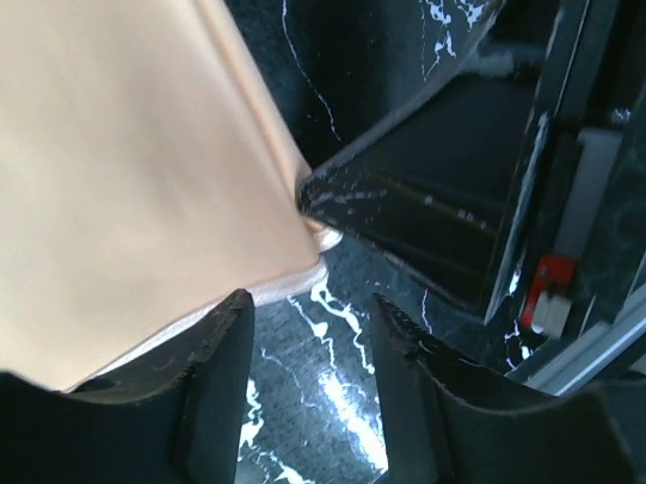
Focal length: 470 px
Q: Depth of the surface at [289, 191] from the viewer?
A: 173 millimeters
Q: How much distance lies between the surface at [4, 311] and the surface at [373, 110], point to point?
A: 151 millimeters
Q: The surface at [4, 311] is less than 80 millimeters from camera, true?
A: no
